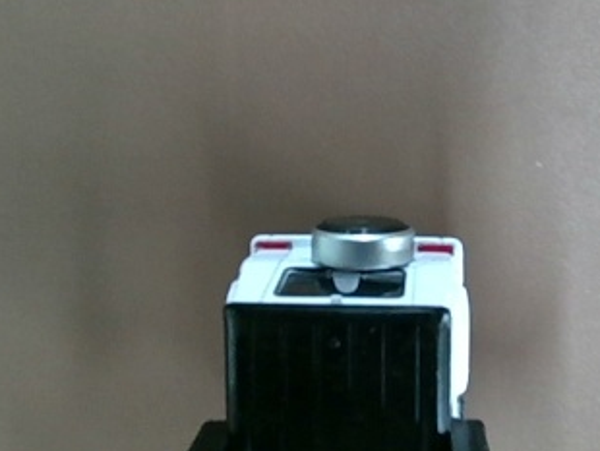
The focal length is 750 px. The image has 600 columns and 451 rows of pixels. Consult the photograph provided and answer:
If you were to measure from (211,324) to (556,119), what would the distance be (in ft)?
0.33

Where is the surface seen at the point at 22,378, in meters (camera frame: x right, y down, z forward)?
(-0.073, 0.040, 0.213)

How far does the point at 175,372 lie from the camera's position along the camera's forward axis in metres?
0.20

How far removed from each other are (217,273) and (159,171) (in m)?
0.03

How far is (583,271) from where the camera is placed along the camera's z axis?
17.8 cm

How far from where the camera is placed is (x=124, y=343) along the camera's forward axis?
205 mm

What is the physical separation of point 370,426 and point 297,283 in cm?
2.9

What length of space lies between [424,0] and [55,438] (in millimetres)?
151

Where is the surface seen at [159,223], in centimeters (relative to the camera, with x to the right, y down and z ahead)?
(-3.5, -0.1, 19.7)

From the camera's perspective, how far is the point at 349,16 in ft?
0.58

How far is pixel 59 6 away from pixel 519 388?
0.15 m

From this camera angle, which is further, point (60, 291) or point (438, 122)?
point (60, 291)

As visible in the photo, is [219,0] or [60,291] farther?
[60,291]

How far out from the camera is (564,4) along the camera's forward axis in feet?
0.55

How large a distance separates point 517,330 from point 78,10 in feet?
0.44

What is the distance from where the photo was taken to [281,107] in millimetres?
185

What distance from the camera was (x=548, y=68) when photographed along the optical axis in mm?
171

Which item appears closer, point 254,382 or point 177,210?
point 254,382

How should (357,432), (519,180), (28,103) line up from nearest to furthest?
(357,432), (519,180), (28,103)

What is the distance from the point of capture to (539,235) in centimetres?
17.8

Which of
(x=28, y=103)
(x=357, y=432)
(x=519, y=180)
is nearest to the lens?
(x=357, y=432)

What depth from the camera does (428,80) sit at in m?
0.18

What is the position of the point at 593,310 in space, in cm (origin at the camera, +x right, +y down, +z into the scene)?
(7.2, 2.1, 17.9)
